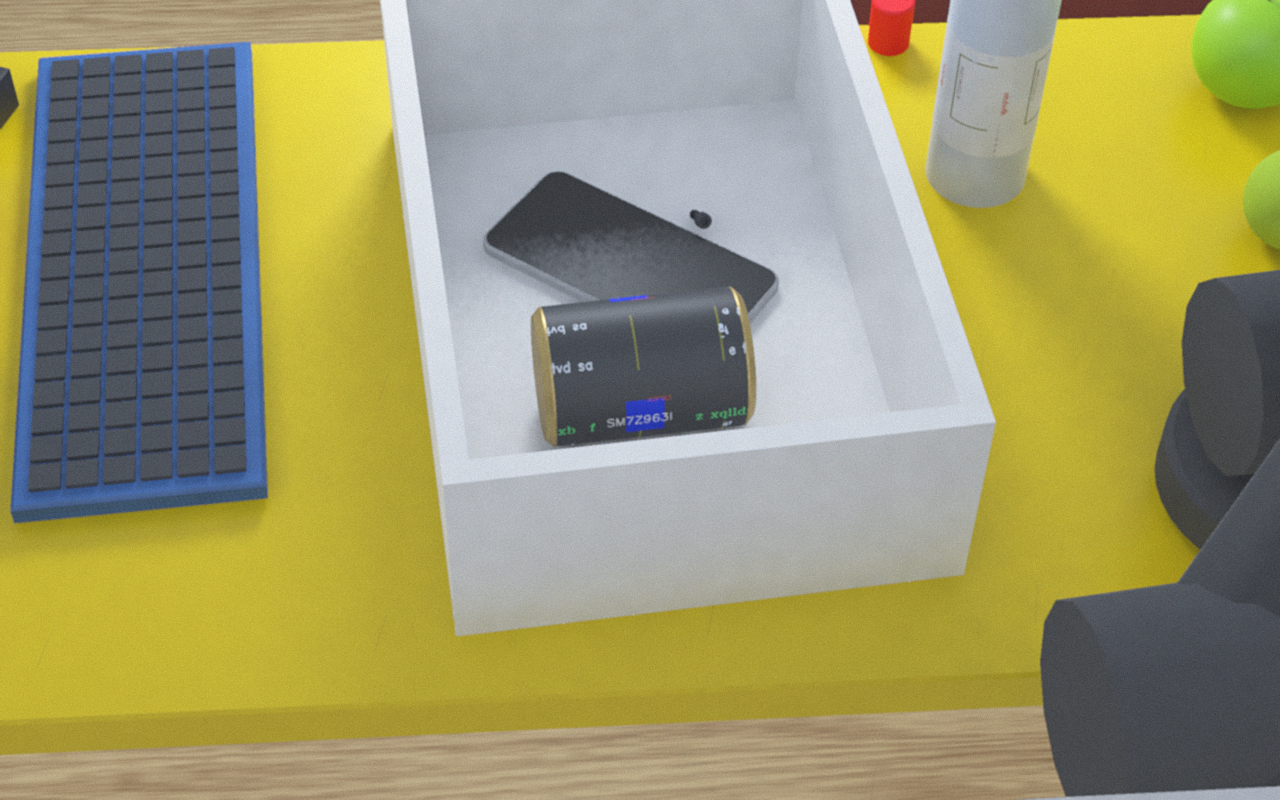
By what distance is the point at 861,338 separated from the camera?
1224 millimetres

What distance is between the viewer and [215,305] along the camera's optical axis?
1215 mm

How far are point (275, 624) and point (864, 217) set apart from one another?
384 mm

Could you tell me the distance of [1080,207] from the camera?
1300 mm

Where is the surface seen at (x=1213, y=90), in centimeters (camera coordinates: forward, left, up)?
(134.2, -35.0, 18.9)

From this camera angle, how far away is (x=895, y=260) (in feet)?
3.733

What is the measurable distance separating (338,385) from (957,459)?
1.157 ft

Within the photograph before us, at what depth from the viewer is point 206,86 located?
1339 mm

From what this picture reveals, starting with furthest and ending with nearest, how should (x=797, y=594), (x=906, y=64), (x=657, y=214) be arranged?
(x=906, y=64), (x=657, y=214), (x=797, y=594)

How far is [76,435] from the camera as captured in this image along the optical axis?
1152 millimetres

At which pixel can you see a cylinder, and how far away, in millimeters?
(890, 26), 1368 millimeters

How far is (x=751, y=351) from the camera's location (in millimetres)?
1130

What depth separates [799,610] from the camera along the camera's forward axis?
1.106 metres

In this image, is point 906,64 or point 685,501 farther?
point 906,64

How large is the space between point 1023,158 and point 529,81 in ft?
0.969

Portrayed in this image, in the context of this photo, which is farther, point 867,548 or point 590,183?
point 590,183

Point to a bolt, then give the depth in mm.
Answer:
(700, 219), 1262 mm

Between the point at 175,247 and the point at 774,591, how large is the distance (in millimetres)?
405

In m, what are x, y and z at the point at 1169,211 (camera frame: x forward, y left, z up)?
(1.299, -0.313, 0.111)
